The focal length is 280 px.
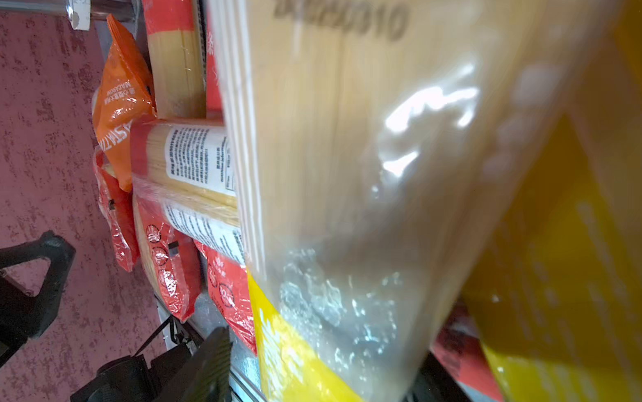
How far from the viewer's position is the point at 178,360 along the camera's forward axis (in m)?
0.41

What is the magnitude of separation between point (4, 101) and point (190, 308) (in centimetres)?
54.1

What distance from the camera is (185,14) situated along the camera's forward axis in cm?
20.2

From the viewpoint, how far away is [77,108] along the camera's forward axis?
55.2cm

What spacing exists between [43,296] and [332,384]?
202 mm

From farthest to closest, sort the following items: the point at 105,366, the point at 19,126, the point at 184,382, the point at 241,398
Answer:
the point at 19,126, the point at 105,366, the point at 241,398, the point at 184,382

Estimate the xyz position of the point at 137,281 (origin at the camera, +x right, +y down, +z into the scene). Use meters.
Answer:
(-0.440, 0.177, 0.651)

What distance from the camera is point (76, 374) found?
0.58 m

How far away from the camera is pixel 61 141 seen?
53.8 cm

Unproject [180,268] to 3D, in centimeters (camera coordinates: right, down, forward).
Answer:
(-16.7, 7.4, 32.7)

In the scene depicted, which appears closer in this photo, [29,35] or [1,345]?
[1,345]

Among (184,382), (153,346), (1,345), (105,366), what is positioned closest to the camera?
(184,382)

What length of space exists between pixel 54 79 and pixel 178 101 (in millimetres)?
536

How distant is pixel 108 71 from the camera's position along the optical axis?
12.13 inches

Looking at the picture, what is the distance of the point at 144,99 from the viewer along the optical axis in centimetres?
30.9

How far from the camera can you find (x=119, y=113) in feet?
1.03

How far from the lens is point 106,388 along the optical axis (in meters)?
0.34

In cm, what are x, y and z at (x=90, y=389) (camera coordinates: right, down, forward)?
(-28.7, 21.9, 34.3)

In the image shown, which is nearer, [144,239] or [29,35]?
[144,239]

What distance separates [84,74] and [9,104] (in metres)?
0.14

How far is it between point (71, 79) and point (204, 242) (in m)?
0.63

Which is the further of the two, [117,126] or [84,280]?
[84,280]

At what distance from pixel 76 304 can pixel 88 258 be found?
3.56 inches
